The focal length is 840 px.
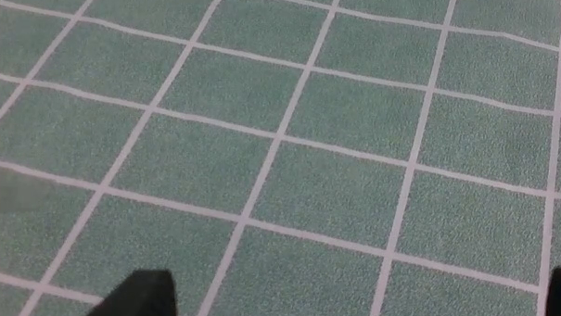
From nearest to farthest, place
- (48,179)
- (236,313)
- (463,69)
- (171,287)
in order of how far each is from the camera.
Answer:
(171,287)
(236,313)
(48,179)
(463,69)

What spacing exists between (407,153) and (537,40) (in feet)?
0.297

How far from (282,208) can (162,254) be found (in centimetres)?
4.1

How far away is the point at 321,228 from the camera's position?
0.268 m

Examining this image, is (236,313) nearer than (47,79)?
Yes

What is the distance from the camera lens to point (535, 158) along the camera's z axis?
0.292m

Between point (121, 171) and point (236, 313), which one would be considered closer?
point (236, 313)

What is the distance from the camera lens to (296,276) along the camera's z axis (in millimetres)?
255

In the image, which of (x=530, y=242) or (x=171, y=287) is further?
(x=530, y=242)

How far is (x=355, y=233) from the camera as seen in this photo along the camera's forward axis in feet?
0.875

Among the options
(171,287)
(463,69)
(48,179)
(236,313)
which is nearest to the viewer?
(171,287)

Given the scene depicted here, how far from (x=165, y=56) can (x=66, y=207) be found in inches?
3.11

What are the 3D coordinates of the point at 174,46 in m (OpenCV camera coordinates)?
(-0.041, -0.043, 0.327)

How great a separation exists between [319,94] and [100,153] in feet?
0.268

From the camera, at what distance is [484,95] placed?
0.314 metres

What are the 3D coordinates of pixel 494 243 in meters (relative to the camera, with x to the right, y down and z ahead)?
(0.068, 0.027, 0.266)

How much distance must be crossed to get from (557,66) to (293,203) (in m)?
0.130

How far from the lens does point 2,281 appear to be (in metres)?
0.252

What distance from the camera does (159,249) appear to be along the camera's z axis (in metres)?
0.261

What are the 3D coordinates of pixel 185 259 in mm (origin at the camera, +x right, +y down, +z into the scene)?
(-29, 31, 259)

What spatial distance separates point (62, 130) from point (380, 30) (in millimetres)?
131

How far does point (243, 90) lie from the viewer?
312mm

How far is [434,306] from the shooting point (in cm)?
24.9
